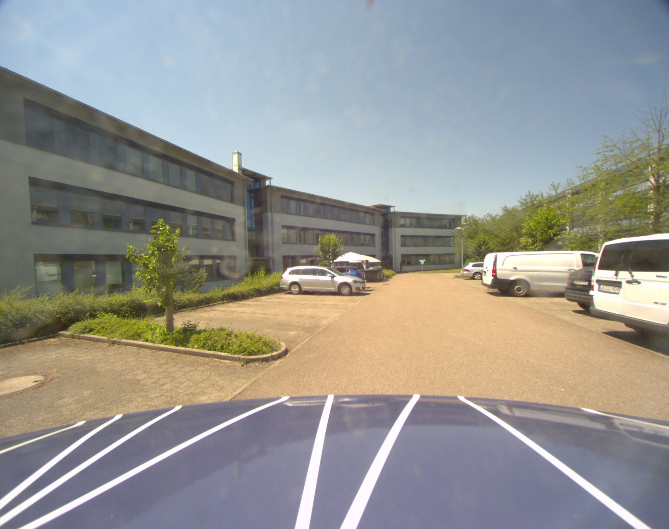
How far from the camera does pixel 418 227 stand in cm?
4399

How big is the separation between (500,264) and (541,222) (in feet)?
12.5

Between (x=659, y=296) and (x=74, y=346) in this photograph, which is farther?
(x=74, y=346)

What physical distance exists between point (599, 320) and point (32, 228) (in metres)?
18.6

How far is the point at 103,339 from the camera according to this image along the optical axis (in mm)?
5063

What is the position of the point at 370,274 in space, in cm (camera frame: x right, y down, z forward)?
(299, 82, 2139)

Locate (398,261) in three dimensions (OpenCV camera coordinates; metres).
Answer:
(10.67, -0.39, 42.38)

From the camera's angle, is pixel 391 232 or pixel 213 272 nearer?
pixel 213 272

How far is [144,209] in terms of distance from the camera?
48.6 ft

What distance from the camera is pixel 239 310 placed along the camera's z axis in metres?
9.28

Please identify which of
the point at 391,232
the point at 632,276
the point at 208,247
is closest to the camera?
the point at 632,276

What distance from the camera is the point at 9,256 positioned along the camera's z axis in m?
9.80

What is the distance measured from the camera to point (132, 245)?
14017 mm

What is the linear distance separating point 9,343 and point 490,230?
36.5 m

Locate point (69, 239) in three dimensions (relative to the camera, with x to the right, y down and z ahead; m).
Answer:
(-12.20, -1.13, 11.50)

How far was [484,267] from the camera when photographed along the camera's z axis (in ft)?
40.0

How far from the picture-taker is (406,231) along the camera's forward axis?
42977 mm

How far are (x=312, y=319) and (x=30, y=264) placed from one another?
12.3 meters

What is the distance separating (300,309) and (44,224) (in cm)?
1204

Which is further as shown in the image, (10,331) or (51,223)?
(51,223)

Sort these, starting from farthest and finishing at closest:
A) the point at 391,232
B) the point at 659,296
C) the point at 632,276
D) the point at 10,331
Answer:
the point at 391,232
the point at 10,331
the point at 632,276
the point at 659,296

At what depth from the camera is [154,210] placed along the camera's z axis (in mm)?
15514

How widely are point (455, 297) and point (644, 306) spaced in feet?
25.2
